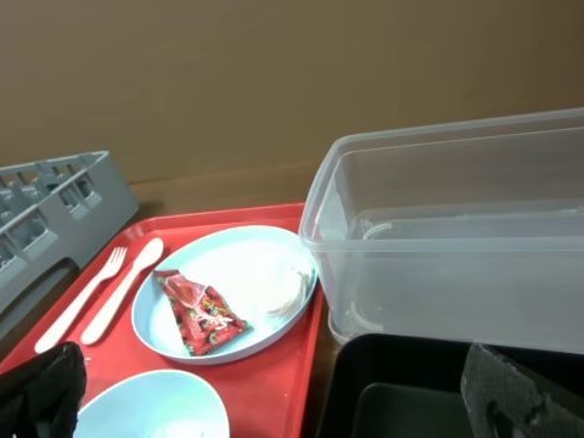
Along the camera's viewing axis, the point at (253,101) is 58 cm out.
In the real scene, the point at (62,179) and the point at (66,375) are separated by 62 cm, point to point.
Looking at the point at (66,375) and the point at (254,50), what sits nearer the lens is the point at (66,375).
